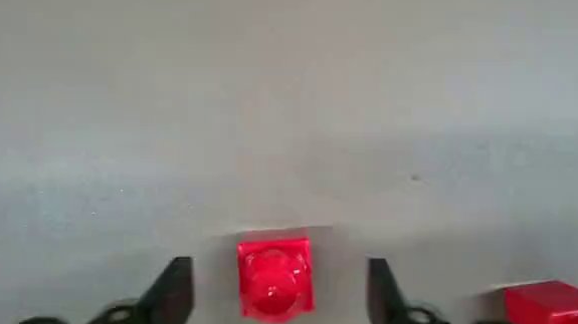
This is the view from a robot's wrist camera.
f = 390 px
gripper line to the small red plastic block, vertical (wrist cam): 0.002 m down
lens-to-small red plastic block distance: 0.160 m
